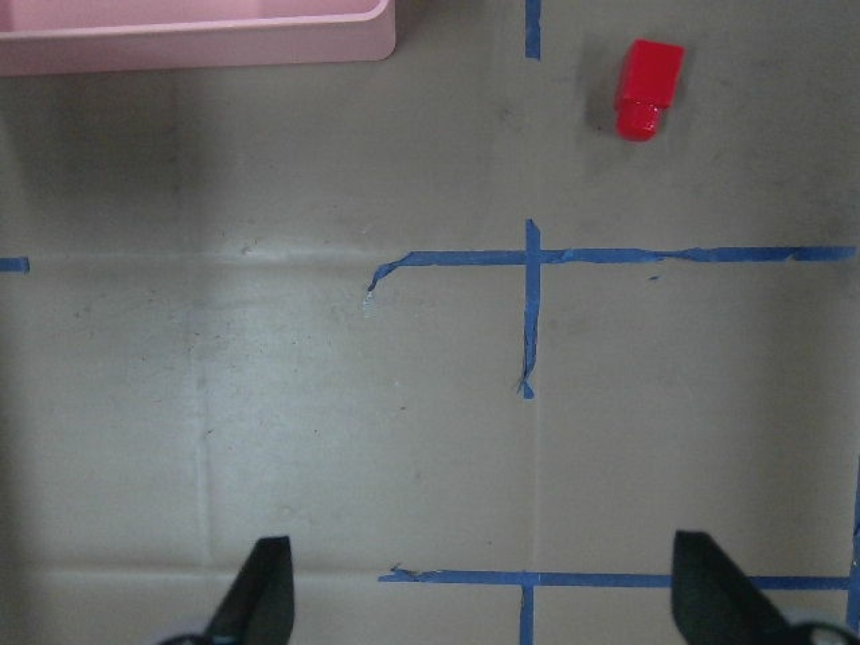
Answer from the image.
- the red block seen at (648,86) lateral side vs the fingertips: right
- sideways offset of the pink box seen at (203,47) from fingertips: left: 15.3cm
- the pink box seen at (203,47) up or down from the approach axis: up
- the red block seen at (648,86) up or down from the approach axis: up
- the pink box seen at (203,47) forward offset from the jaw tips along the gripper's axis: 24.4cm
